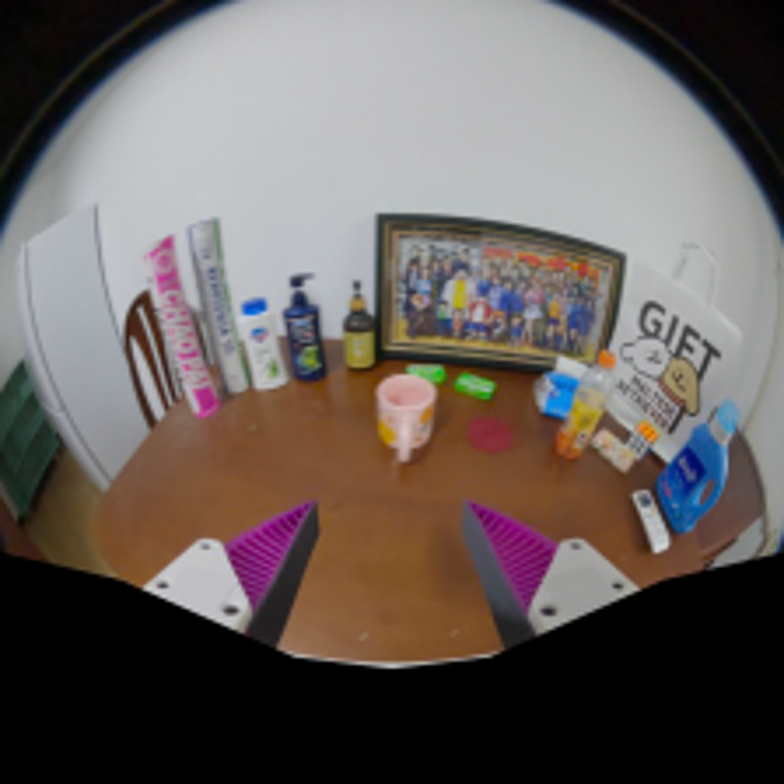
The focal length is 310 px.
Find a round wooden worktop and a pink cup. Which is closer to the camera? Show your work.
Round wooden worktop: pixel (351, 526), depth ≈ 40.1 cm
Pink cup: pixel (407, 418), depth ≈ 47.4 cm
Depths: 40.1 < 47.4
Answer: round wooden worktop
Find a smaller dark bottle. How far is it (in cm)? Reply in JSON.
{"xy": [358, 334], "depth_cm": 65.4}
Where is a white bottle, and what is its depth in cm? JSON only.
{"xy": [260, 348], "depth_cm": 60.0}
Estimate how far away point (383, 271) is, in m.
0.65
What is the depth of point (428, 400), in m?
0.48
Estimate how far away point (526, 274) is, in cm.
62.4
